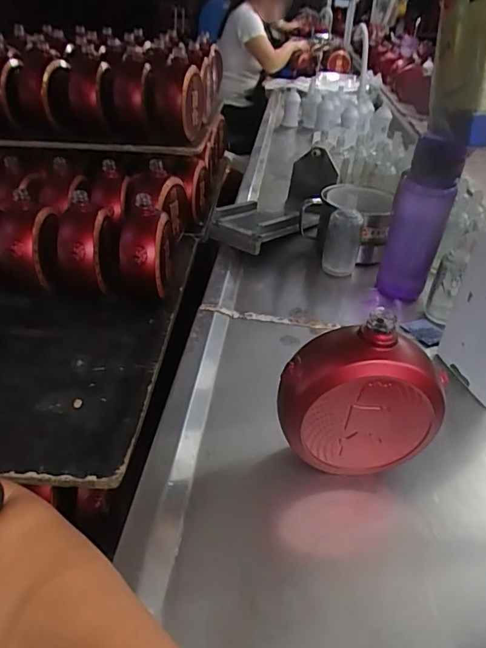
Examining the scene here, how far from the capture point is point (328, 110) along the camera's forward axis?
1594 millimetres

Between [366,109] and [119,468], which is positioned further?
[366,109]

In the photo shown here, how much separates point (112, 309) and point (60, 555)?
0.514 metres

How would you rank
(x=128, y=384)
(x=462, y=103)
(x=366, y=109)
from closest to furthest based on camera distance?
(x=462, y=103) < (x=128, y=384) < (x=366, y=109)

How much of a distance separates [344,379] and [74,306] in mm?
503

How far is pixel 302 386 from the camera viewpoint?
394 millimetres

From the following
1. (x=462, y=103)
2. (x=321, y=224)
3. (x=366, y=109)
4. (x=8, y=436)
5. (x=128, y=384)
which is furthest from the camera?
(x=366, y=109)

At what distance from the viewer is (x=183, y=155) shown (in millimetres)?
950

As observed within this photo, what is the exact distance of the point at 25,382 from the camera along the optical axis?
1.969ft

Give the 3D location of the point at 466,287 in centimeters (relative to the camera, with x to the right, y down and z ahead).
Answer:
(25.3, -4.1, 54.6)

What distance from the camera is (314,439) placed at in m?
0.411

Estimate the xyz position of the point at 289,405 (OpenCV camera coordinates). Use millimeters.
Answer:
(39, 69, 408)

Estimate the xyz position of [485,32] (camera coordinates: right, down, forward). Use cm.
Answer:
(20.4, -24.5, 40.6)

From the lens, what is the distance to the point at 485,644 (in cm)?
55.2

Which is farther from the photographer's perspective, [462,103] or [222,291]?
[222,291]

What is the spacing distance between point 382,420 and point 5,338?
0.528 m

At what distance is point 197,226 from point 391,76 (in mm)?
1883

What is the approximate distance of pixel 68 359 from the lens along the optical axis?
63.8 centimetres

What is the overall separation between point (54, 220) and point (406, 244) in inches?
20.57

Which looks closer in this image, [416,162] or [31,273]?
[416,162]

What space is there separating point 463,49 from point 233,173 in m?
1.594

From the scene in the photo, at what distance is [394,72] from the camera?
235.8 centimetres

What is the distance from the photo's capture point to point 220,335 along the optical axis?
61.2 cm
